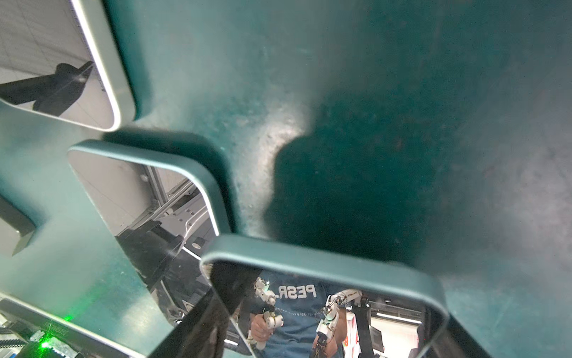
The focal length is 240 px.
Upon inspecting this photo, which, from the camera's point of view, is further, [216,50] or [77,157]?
[77,157]

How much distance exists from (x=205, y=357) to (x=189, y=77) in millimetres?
86

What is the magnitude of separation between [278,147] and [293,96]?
1.9 centimetres

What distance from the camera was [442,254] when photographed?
81 millimetres

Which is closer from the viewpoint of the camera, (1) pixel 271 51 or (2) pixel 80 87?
(1) pixel 271 51

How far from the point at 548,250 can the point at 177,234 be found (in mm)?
142

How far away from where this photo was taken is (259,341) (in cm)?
9.5

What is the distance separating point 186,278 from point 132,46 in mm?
110

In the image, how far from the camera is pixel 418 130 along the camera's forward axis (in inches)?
2.45

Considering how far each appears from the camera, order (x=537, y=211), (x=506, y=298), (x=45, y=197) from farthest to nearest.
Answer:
(x=45, y=197) → (x=506, y=298) → (x=537, y=211)

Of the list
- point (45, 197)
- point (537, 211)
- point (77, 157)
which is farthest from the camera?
point (45, 197)

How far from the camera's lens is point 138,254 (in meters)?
0.147

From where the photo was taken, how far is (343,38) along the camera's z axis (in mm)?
58

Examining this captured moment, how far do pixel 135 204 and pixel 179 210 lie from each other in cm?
2.5

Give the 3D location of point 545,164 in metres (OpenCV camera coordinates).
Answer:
(0.069, -0.003, 0.054)

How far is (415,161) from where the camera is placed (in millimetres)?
67

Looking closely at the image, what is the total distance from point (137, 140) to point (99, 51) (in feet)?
0.115

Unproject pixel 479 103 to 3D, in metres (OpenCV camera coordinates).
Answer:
(0.049, -0.018, 0.053)

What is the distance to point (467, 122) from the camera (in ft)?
0.185

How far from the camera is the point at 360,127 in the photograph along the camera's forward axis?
6.8 centimetres

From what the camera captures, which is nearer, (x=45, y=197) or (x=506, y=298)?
(x=506, y=298)

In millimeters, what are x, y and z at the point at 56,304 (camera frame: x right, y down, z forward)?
(-241, 123, 303)

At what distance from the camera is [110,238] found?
17.0 centimetres
